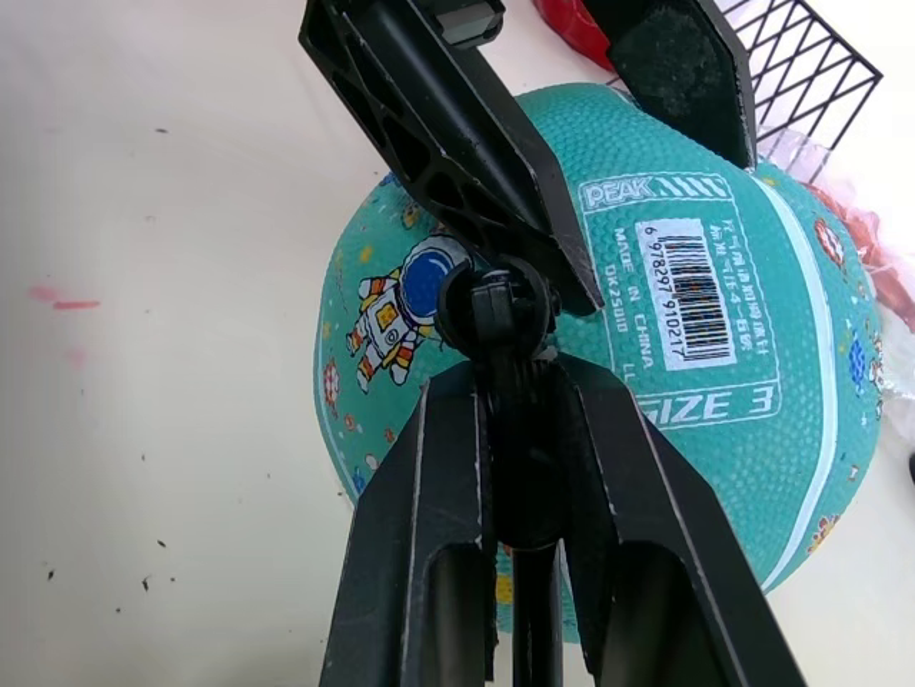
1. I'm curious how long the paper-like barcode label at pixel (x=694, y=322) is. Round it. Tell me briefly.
Probably 3 cm.
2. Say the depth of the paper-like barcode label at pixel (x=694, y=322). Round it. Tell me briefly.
Depth: 10 cm.
